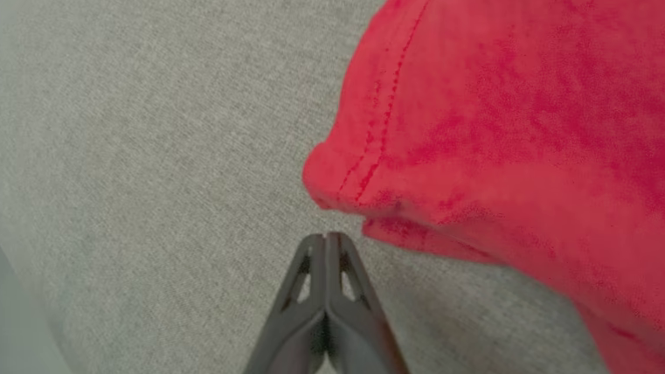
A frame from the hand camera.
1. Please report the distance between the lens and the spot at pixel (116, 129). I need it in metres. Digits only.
0.222
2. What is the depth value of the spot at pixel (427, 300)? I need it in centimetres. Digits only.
12.3
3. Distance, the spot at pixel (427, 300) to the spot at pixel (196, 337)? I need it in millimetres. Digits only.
93
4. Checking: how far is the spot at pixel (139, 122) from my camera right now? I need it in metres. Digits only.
0.214
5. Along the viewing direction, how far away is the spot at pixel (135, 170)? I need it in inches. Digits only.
8.1
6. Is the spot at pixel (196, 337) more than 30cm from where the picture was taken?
no
